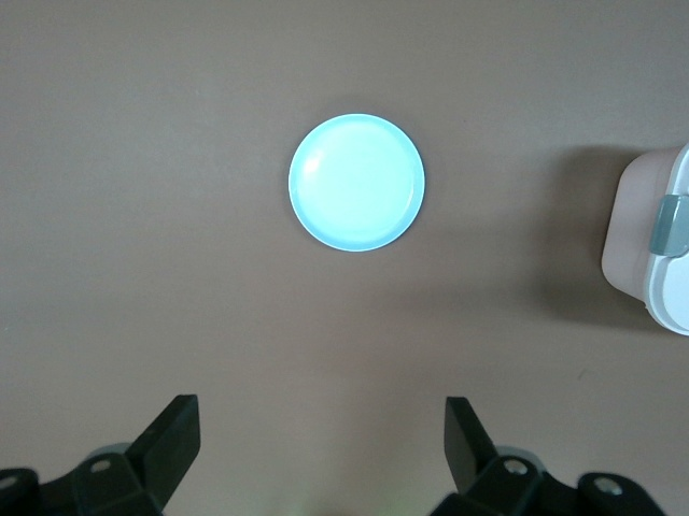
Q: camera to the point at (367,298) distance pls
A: 61.7 centimeters.
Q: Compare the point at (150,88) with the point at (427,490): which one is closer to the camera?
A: The point at (150,88).
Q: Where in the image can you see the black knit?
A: I can't tell, because I don't see any black knit.
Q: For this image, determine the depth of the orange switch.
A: I don't see the orange switch anywhere in the frame.
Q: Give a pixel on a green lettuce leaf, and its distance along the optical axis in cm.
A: I can't tell, because I don't see any green lettuce leaf.
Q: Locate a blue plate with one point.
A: (356,181)
